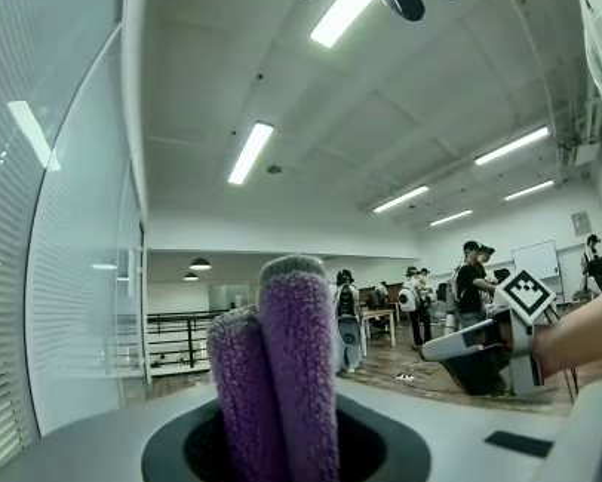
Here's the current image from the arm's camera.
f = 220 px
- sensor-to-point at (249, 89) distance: 2.6m
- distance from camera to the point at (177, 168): 3.6m
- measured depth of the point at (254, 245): 4.3m
